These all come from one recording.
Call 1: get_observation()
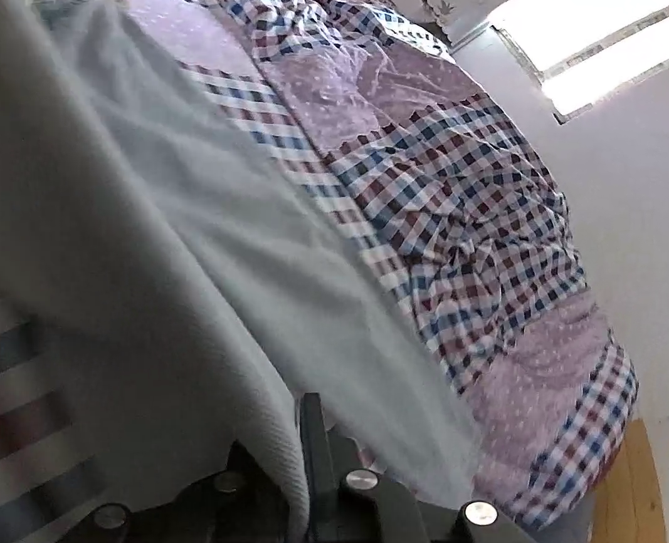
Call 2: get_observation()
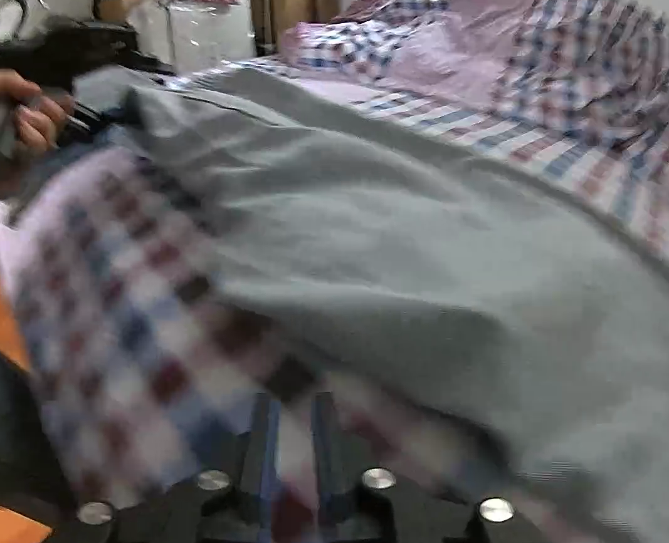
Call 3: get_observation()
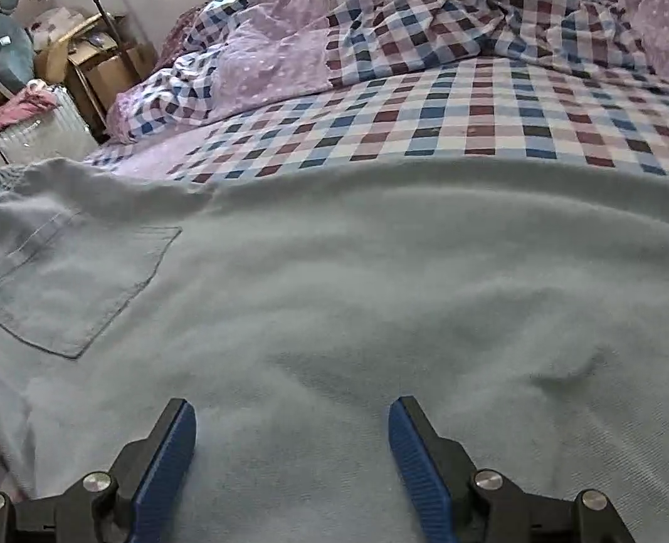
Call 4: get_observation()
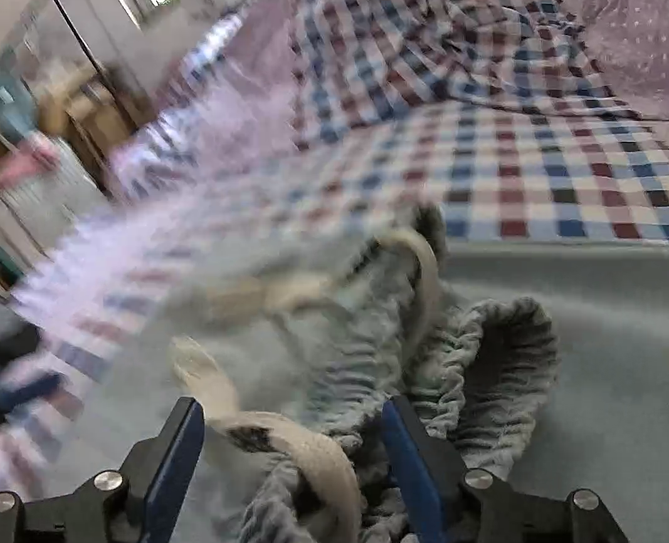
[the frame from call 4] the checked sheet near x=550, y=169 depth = 32.7cm
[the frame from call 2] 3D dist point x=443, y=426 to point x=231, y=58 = 151.3cm
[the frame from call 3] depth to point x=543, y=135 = 27.6cm
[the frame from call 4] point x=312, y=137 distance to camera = 58.9cm
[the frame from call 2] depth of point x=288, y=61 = 86.3cm
